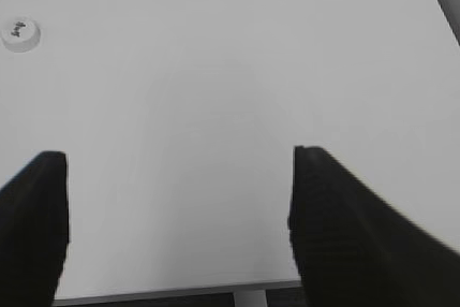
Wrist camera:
Query: How far apart sideways are the gripper tips and the cap at [22, 34], and in what direction?
Result: Probably 13.0 cm to the left.
